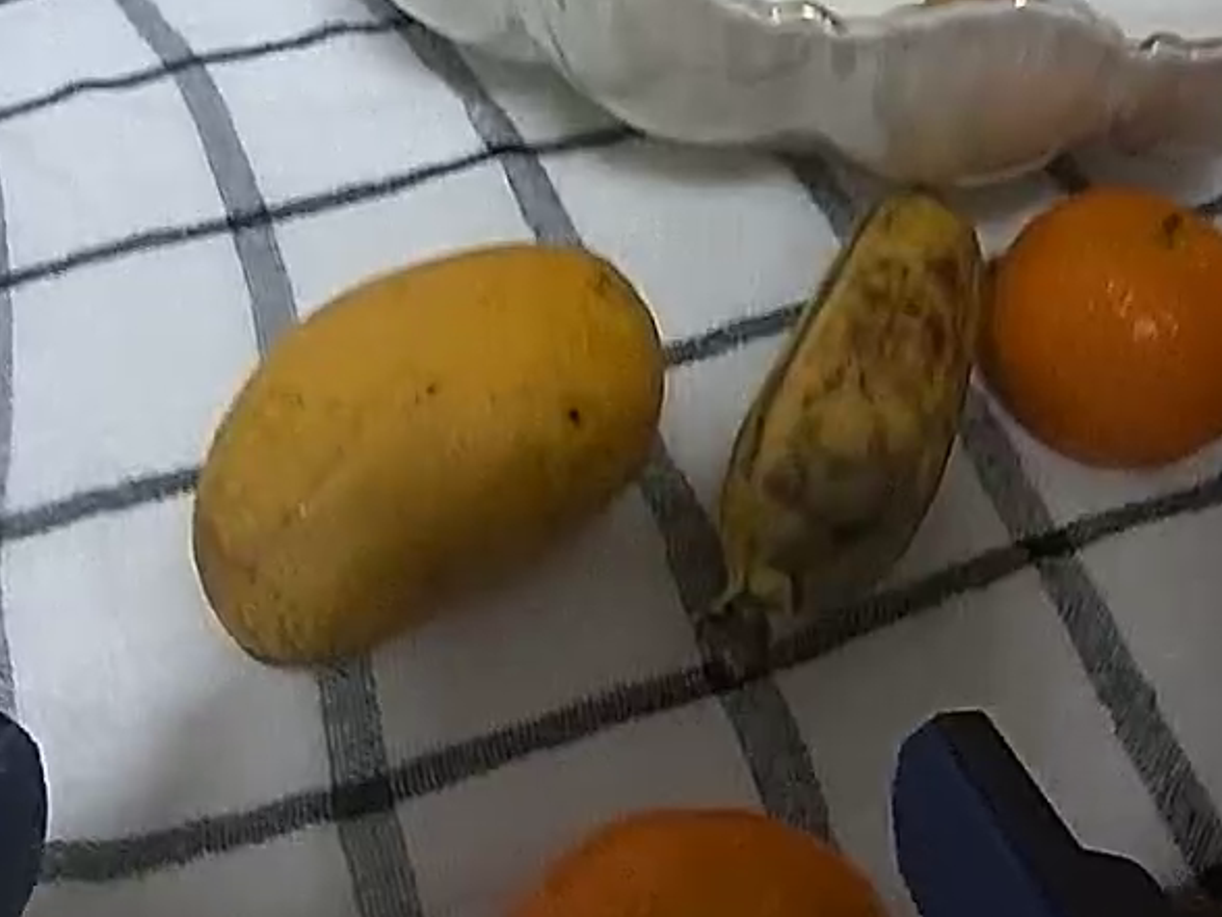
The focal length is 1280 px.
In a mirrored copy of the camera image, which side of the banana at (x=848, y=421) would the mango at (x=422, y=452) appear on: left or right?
right

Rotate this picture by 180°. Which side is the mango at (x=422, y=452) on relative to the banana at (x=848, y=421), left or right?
right

